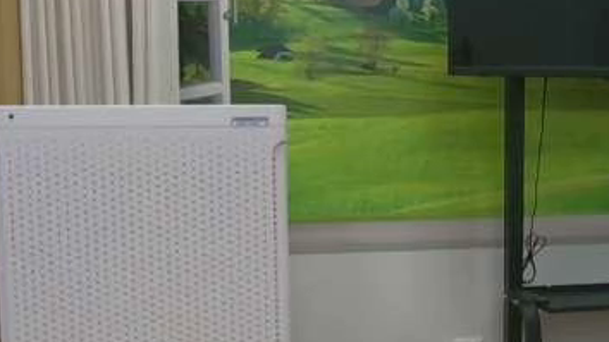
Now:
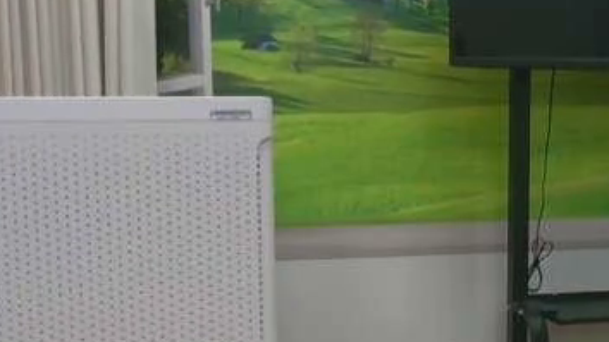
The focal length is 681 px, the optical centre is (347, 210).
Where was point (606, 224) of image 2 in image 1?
[597, 221]
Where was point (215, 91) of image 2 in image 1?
[233, 98]
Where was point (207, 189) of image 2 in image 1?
[228, 189]
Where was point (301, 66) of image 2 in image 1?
[313, 74]
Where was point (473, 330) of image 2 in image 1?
[473, 320]
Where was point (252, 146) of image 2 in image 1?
[268, 149]
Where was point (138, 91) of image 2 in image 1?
[163, 100]
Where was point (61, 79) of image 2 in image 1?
[93, 89]
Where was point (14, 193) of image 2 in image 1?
[57, 192]
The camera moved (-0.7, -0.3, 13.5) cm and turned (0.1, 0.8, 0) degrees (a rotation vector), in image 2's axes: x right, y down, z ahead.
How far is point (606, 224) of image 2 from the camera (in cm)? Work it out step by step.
Match in image 1: (597, 221)
Lens distortion: small
Corrected for the turn = (597, 221) rotated by (-0.1, -0.8, 0) degrees = (586, 222)
Parallax in x = 586 - 606 = -20 px
Pixels from centre = 586 - 347 = 239 px
Depth = (focal length * move right - pixels from centre * move ahead) / parallax = (681 * (-0.7) - 239 * 13.5) / (-20) = (-476.7 - 3226.5) / (-20) = -3703.2 / (-20) = 185.2 cm
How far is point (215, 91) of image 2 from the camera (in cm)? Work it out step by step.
Match in image 1: (233, 98)
Lens distortion: small
Corrected for the turn = (233, 98) rotated by (-0.1, -0.8, 0) degrees = (223, 99)
Parallax in x = 223 - 215 = 8 px, too small to triangulate
Depth: about 169.7 cm
